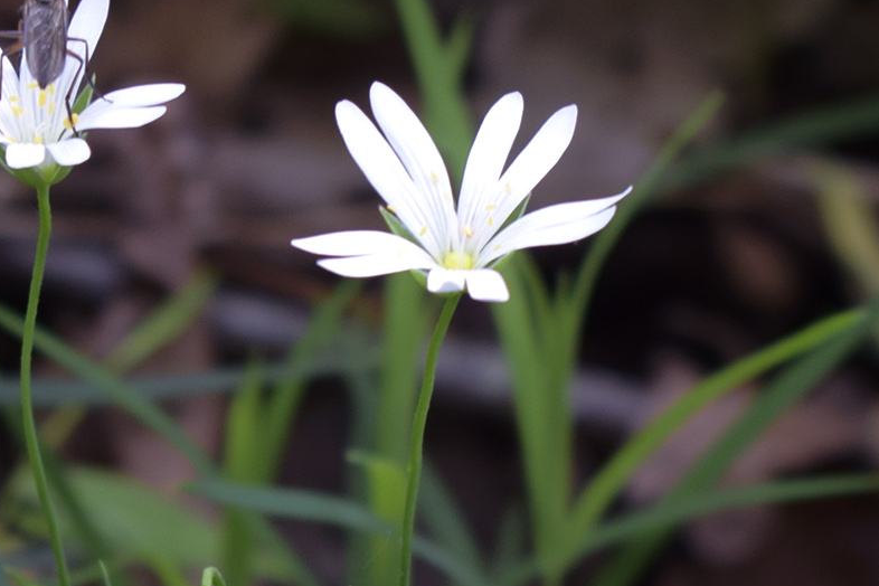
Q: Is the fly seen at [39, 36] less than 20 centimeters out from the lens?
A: Yep.
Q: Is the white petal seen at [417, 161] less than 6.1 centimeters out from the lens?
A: Nope.
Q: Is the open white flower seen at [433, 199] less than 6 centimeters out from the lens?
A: Nope.
